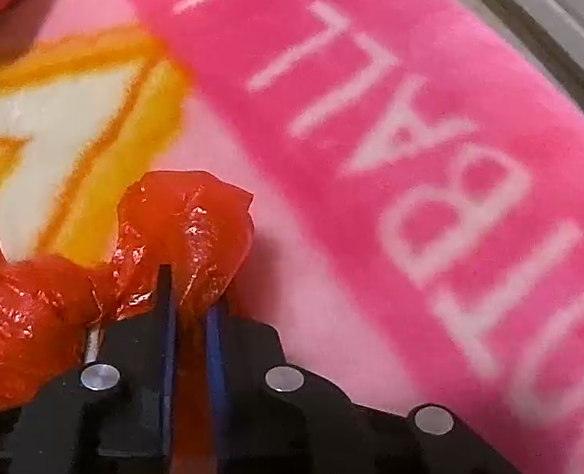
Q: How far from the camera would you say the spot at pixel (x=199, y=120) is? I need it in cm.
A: 17.4 cm
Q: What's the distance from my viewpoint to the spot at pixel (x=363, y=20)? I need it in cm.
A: 18.1 cm
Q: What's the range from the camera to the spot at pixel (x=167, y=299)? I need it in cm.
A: 9.7 cm
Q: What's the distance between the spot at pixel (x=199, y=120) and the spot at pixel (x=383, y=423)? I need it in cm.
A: 13.2 cm
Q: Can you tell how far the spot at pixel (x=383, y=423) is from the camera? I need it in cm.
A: 7.9 cm
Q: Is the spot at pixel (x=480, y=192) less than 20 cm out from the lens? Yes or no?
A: Yes
